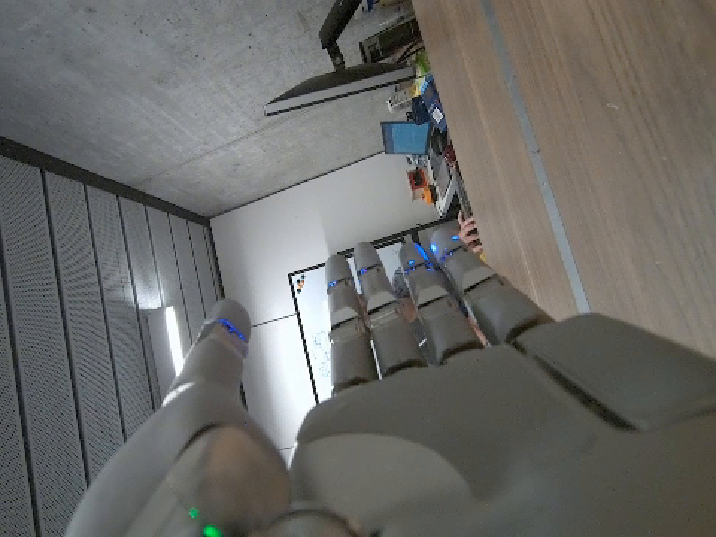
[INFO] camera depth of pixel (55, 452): 1.14 m.
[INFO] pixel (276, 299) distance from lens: 2.53 m.
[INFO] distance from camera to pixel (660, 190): 0.19 m.
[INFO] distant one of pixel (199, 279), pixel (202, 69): Pixel (199, 279).
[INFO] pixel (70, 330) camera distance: 1.33 m.
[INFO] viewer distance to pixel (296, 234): 2.58 m.
